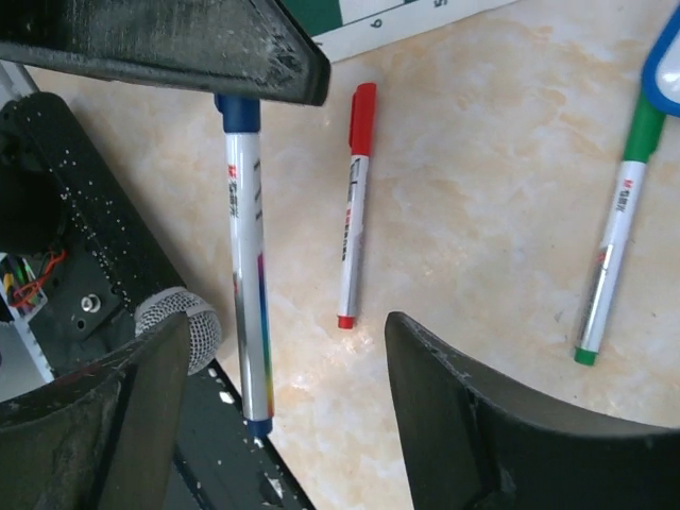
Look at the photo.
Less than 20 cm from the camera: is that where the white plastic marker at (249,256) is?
Yep
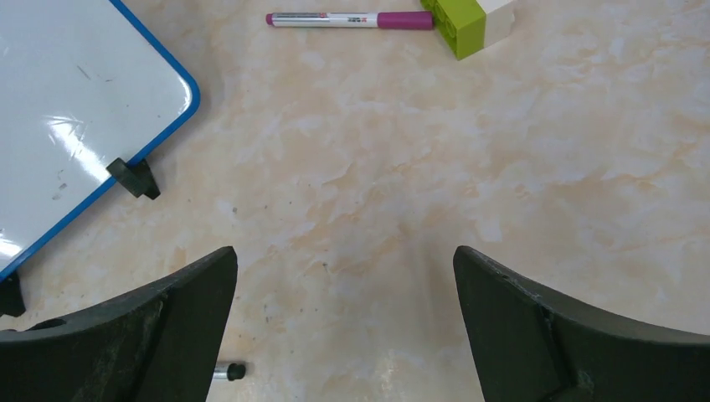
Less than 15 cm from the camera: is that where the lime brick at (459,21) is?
Nope
